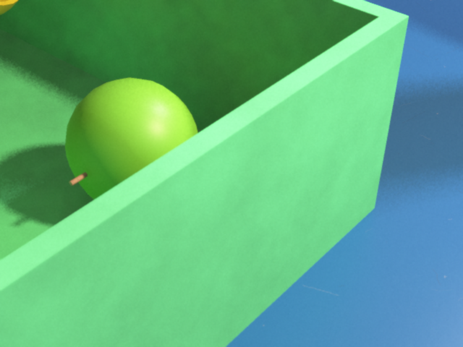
Operator: What's the z-distance of the spot at (323, 233) from the camera?
Robot: Roughly 39.3 cm
Operator: Say which is nearer to the lens: the spot at (78, 117) or the spot at (65, 21).
Robot: The spot at (78, 117)
Operator: What is the distance between the camera and the spot at (50, 139)?
Robot: Roughly 48.0 cm
